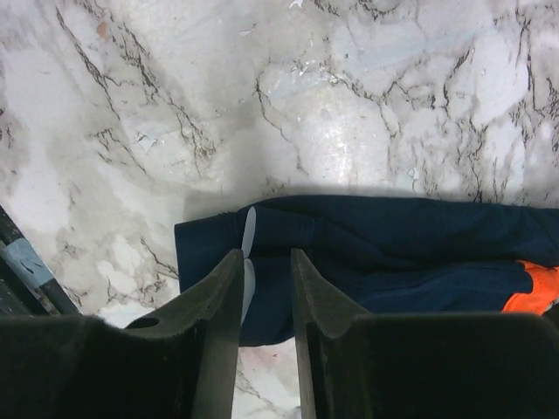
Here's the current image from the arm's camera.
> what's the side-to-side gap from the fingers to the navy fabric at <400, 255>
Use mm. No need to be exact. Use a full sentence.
The lateral shift required before the jaws line up with the navy fabric at <400, 255> is 72 millimetres right.
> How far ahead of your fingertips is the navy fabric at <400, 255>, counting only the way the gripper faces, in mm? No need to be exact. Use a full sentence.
The fingertips would draw level with the navy fabric at <400, 255> after a forward move of 21 millimetres.
